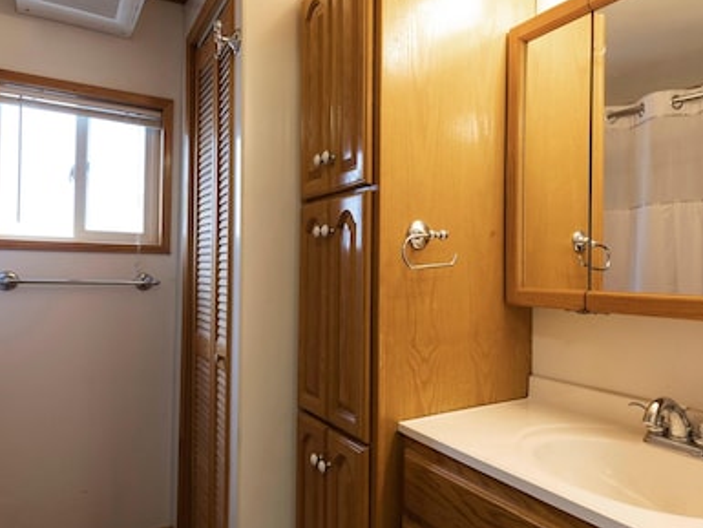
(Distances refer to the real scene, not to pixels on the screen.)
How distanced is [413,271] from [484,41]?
67cm

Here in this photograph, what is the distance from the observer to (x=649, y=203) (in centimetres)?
112

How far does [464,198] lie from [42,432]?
6.16 ft

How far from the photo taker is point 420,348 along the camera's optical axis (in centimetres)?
128

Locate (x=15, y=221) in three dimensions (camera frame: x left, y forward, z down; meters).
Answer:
(1.30, 2.14, -0.17)

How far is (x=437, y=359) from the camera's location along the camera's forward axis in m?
1.31

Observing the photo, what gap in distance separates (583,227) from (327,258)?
68 cm

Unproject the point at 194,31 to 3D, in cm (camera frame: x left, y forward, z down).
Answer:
(63, 215, -94)

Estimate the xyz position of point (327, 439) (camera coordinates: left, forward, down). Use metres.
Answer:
(0.06, 1.41, 0.48)

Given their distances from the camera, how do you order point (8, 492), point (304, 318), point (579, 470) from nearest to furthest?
point (579, 470), point (304, 318), point (8, 492)

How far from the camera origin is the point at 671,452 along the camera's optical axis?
103 cm

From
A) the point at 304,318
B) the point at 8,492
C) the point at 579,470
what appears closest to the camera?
the point at 579,470

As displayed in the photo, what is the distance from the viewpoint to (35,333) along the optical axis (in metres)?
2.10

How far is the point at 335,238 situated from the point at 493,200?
1.48 feet

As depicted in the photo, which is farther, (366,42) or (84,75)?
(84,75)

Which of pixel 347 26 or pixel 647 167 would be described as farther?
pixel 347 26

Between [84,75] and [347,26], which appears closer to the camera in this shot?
[347,26]

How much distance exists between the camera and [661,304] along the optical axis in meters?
1.03

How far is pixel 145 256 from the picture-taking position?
2.28 metres

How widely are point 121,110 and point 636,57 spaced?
1.98 metres

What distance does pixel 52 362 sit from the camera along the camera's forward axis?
2131 millimetres

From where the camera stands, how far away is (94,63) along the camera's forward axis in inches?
86.4

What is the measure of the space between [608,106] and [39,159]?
2116 millimetres
